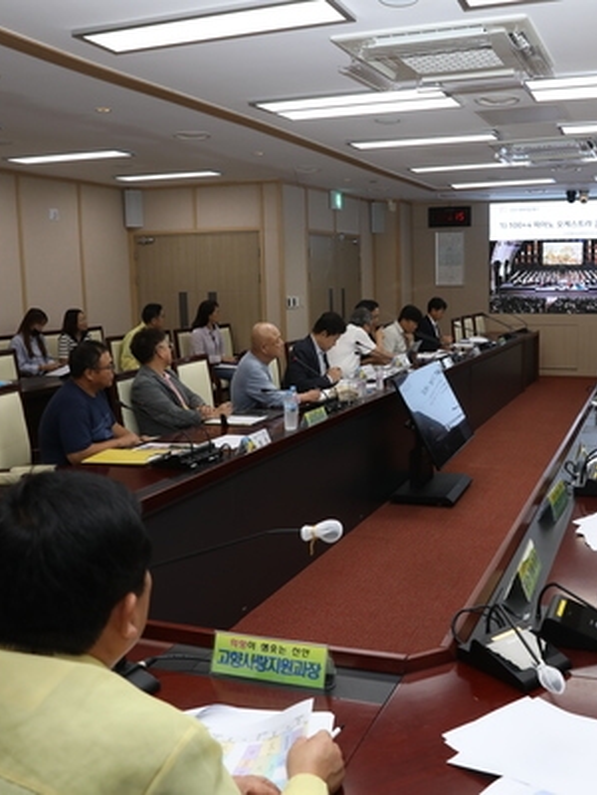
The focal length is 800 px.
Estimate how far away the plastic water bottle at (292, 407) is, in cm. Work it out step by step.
Edge pixels: (291, 388), (291, 431)
Physical size across the line of sight ≈ 20.5 cm
Size in pixels = 431 - 388 = 43 px
Depth = focal length · physical size / size in pixels = 800 · 20.5 / 43 = 381.4 cm
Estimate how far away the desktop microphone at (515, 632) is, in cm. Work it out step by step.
Edge pixels: (453, 615), (565, 686)
Physical size across the line of sight ≈ 23.9 cm
Size in pixels = √((565 - 453)² + (686 - 615)²) = 133 px
Depth = focal length · physical size / size in pixels = 800 · 23.9 / 133 = 143.8 cm
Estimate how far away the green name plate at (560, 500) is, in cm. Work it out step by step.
Edge pixels: (568, 482), (550, 514)
Physical size across the line of sight ≈ 11.1 cm
Size in pixels = √((568 - 550)² + (514 - 482)²) = 37 px
Depth = focal length · physical size / size in pixels = 800 · 11.1 / 37 = 240.0 cm
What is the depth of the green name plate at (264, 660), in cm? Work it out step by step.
Edge pixels: (212, 651), (333, 668)
Physical size across the line of sight ≈ 21.9 cm
Size in pixels = √((333 - 212)² + (668 - 651)²) = 122 px
Depth = focal length · physical size / size in pixels = 800 · 21.9 / 122 = 143.6 cm
